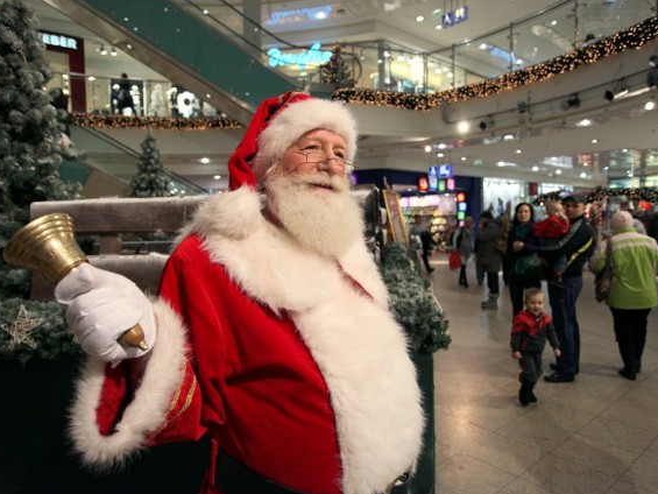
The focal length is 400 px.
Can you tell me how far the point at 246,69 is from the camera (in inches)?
279

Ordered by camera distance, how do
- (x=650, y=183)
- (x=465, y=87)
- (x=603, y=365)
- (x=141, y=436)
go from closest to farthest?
(x=141, y=436), (x=603, y=365), (x=465, y=87), (x=650, y=183)

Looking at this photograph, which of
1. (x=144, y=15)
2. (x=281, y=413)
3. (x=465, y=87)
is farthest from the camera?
(x=465, y=87)

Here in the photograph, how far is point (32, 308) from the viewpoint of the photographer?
2058mm

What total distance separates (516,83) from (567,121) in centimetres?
138

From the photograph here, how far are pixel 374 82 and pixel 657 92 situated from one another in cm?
598

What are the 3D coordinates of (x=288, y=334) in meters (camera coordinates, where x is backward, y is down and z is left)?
(-1.09, 0.24, 0.11)

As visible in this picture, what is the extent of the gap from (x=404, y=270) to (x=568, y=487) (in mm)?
1627

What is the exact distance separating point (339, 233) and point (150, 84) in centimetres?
1158

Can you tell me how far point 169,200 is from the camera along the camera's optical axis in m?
2.54

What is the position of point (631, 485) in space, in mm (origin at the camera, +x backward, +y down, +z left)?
(-2377, 1432, -1822)

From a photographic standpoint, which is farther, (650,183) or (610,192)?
(650,183)

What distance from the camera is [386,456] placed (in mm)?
1084

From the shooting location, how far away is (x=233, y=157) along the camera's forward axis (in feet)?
4.36

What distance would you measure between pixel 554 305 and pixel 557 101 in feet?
19.7

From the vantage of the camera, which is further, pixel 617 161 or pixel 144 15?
pixel 617 161

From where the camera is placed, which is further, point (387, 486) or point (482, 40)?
point (482, 40)

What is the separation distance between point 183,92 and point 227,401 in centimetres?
1138

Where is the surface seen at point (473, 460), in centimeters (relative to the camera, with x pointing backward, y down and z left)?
(-268, 143, -97)

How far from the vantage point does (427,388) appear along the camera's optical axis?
2.13 metres

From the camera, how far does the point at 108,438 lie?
889 mm

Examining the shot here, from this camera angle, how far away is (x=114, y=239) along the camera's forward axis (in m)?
2.70

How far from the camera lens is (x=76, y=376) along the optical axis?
192 centimetres
